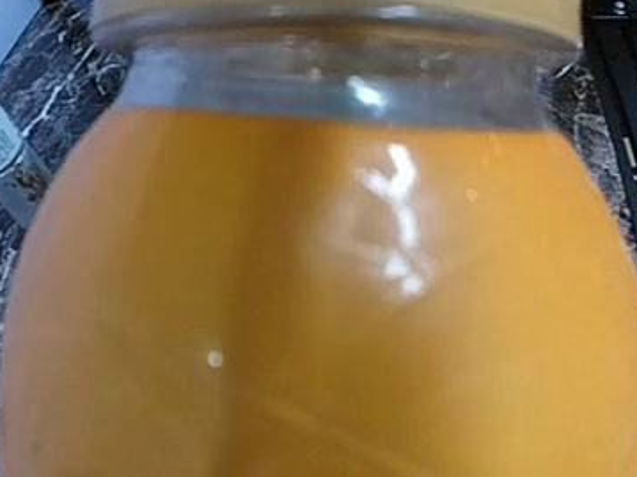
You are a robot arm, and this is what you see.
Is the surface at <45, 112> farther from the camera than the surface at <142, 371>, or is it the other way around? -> surface at <45, 112>
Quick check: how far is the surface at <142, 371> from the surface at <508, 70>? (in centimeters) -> 4.5
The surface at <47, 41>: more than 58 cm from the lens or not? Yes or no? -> Yes.
